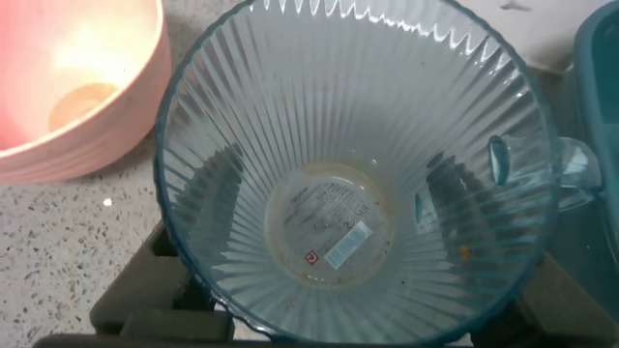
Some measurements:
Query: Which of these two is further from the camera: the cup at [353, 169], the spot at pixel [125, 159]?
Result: the spot at pixel [125, 159]
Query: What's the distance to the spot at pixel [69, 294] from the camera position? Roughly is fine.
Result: roughly 168 mm
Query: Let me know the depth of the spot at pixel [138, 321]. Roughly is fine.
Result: roughly 62 mm
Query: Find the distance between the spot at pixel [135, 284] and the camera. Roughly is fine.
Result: roughly 71 mm
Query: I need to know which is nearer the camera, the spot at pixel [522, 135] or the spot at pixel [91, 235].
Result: the spot at pixel [522, 135]
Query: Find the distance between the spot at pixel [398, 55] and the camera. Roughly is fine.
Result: roughly 111 mm
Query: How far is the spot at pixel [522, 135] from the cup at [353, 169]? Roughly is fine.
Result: roughly 76 mm
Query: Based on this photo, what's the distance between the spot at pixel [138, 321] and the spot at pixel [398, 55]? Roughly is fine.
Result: roughly 110 mm
